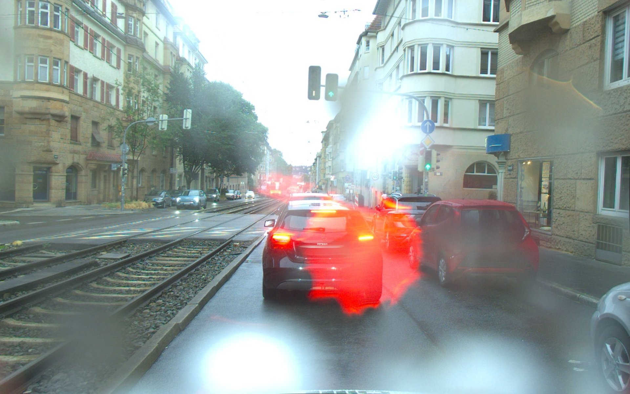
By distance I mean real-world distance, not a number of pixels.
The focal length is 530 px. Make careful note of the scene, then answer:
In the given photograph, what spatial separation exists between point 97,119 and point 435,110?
25765 millimetres

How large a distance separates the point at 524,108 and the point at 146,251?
12.2m

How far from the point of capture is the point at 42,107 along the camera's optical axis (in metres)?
33.2

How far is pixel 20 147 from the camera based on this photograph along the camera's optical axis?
3349cm

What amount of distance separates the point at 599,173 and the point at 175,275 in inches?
391

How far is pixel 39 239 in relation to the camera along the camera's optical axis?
49.7 ft

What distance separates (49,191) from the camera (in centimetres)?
3509

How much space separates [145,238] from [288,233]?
393 inches

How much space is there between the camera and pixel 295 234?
7.43m

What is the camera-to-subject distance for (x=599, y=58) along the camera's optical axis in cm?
1260

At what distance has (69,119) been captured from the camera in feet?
118

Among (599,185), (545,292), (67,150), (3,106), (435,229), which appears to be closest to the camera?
(545,292)

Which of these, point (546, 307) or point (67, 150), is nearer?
point (546, 307)

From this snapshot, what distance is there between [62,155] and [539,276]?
33.8m

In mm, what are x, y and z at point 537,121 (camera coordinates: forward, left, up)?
(15882, -6530, 2051)

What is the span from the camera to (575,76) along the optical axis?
45.0 ft

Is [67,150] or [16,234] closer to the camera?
[16,234]

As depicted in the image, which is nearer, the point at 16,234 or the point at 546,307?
the point at 546,307

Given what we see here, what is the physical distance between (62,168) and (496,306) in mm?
33296

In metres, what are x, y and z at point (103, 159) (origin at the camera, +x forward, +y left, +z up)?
(40.97, 16.72, 2.52)

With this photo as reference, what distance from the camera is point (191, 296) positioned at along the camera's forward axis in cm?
764

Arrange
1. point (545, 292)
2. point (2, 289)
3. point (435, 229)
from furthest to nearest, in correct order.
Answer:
point (435, 229)
point (545, 292)
point (2, 289)

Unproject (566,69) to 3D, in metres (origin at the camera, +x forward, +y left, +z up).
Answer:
(14.22, -6.60, 3.19)
